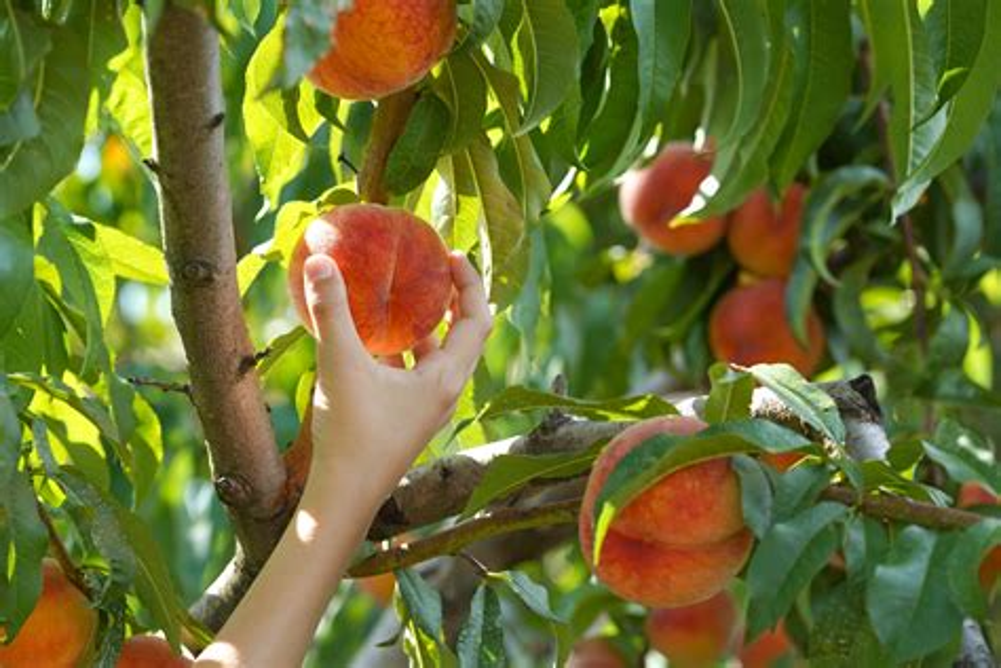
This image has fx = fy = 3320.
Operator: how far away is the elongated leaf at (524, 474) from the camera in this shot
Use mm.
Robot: Approximately 1429 mm.
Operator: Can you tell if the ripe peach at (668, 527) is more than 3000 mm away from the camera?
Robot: No.
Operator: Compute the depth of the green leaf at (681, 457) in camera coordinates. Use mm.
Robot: Approximately 1351 mm.
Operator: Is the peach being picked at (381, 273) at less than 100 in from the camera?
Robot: Yes.
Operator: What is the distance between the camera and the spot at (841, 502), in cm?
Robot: Approximately 137.8 cm.
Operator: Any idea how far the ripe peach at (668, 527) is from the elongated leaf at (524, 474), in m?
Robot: Approximately 0.083 m.
